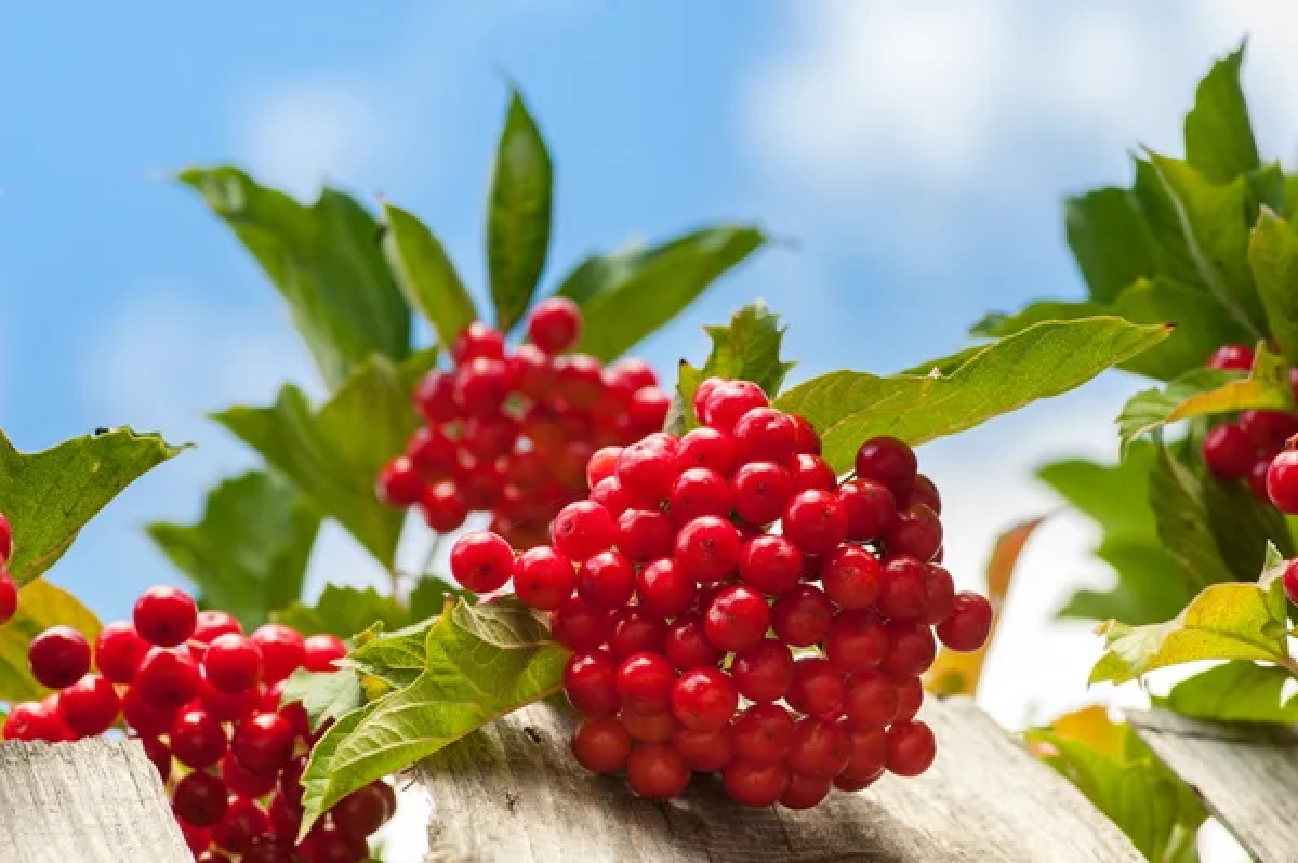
<question>Which is farther away in this picture, the small red berry bunch at (745, 604) or point (1206, 327)?
(1) point (1206, 327) (2) the small red berry bunch at (745, 604)</question>
<answer>1</answer>
<question>85 centimeters: is the green leaf at (963, 388) farther than that from the camera?
(1) No (2) Yes</question>
<answer>1</answer>
<question>In this picture, how far from the camera is point (492, 688)?
(1) 14 centimeters (2) 8 centimeters (3) 22 centimeters (4) 36 centimeters</question>
<answer>4</answer>
<question>Need depth of point (721, 518) from the camera.
(1) 20 centimeters (2) 37 centimeters</question>
<answer>2</answer>
<question>Camera distance of point (20, 470)?
(1) 75 centimeters (2) 18 centimeters (3) 9 centimeters (4) 37 centimeters</question>
<answer>4</answer>
<question>how far apart the green leaf at (963, 388) and the small red berry bunch at (745, 604)
(1) 5 centimeters (2) 2 centimeters (3) 20 centimeters (4) 10 centimeters</question>
<answer>1</answer>
